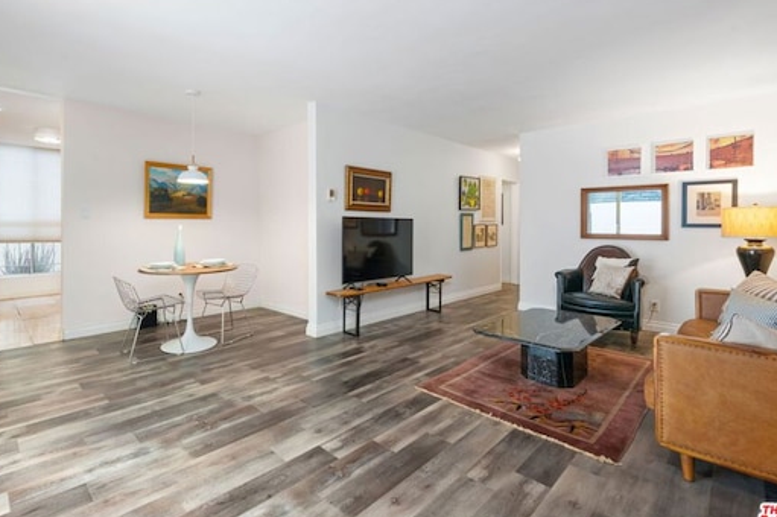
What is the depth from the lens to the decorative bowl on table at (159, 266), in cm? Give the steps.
Edge pixels: (146, 267), (176, 266)
Actual span across the line of sight: about 29.9 cm
Apparent span = sqrt((176 - 146)^2 + (267 - 266)^2) = 30 px
Focal length: about 390 px
Distance = focal length * actual span / apparent span = 390 * 29.9 / 30 = 388.7 cm
